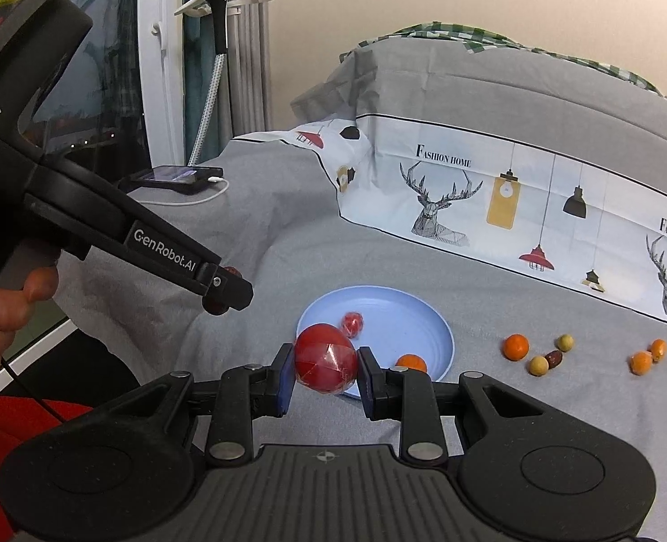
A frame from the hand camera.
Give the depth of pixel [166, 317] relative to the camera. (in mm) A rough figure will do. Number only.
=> 369
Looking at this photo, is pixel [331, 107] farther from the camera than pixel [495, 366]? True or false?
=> True
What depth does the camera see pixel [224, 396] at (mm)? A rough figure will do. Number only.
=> 78
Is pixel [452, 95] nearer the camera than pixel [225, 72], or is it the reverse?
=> pixel [452, 95]
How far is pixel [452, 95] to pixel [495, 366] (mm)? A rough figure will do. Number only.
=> 574
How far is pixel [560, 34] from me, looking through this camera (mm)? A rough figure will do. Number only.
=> 547
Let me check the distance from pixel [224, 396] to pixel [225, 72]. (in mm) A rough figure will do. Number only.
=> 985
